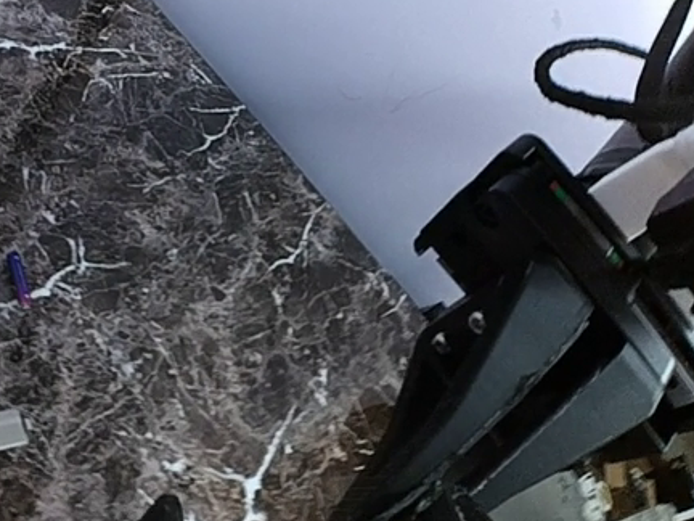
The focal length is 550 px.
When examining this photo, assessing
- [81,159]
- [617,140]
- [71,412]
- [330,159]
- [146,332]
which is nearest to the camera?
[617,140]

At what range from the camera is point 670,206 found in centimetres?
9.5

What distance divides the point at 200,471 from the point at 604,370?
1.090ft

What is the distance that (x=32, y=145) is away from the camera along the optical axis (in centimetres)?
41.3

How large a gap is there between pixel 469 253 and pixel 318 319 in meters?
0.43

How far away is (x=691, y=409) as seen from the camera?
0.14 metres

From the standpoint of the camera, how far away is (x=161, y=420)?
0.38 metres

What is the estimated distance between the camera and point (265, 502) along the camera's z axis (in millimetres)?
407

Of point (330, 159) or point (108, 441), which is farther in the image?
point (330, 159)

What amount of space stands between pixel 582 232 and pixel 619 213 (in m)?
0.02

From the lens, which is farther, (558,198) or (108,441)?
(108,441)

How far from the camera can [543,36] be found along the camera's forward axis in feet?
2.13

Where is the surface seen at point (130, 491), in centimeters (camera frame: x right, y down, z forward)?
(-14.1, 15.7, 32.9)

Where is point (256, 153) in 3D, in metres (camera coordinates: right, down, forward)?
(-0.115, -0.135, 0.684)

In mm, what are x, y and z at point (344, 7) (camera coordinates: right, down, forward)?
(1, -350, 712)

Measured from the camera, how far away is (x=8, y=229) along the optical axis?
0.36m

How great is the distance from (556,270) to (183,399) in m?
0.34

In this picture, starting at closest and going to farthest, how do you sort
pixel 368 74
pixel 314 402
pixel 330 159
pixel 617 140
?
pixel 617 140, pixel 314 402, pixel 368 74, pixel 330 159

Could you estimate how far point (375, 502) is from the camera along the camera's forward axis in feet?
0.38

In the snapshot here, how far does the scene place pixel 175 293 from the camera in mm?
458

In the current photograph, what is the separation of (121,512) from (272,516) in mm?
131

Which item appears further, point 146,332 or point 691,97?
point 146,332

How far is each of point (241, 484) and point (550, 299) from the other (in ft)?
1.13
